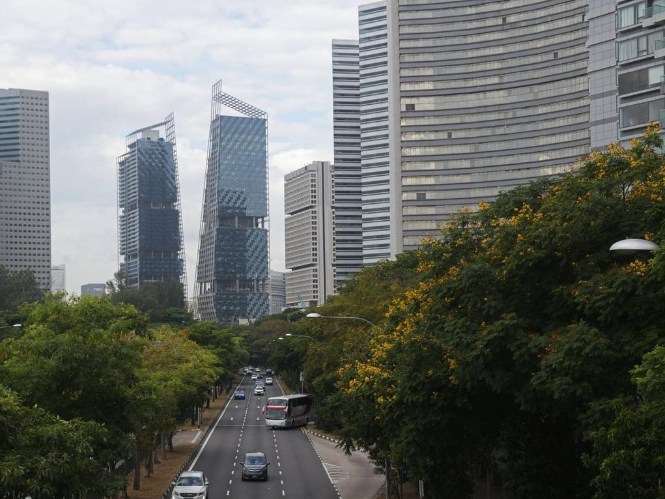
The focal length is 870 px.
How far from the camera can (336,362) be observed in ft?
171

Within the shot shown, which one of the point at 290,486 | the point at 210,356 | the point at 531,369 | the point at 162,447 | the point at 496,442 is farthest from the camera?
the point at 210,356

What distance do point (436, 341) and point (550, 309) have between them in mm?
3584

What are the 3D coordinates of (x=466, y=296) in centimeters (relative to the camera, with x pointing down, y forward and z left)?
(131, 2459, -376)

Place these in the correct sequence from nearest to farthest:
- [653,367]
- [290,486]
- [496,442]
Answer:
[653,367]
[496,442]
[290,486]

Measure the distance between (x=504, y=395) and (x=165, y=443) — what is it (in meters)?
35.9

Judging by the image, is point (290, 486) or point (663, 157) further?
point (290, 486)

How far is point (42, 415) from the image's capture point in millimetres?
18392

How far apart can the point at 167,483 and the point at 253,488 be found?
169 inches

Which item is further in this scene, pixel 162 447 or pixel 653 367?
pixel 162 447

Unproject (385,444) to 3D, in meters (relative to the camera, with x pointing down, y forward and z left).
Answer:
(7.13, 31.71, -1.95)

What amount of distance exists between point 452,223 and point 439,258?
1666mm

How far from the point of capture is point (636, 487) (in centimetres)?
1769

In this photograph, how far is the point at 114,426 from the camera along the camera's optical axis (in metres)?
25.0

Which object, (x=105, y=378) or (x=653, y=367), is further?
(x=105, y=378)

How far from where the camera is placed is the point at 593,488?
1031 inches

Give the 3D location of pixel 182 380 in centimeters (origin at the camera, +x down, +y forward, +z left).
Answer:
(715, 4684, 816)

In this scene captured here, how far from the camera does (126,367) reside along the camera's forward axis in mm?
25403

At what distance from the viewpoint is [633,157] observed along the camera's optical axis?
2381 centimetres

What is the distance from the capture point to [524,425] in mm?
29357

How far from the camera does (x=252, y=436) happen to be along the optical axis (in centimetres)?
6743

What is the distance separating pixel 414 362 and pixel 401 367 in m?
0.63

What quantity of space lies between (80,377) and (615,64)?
48393 mm
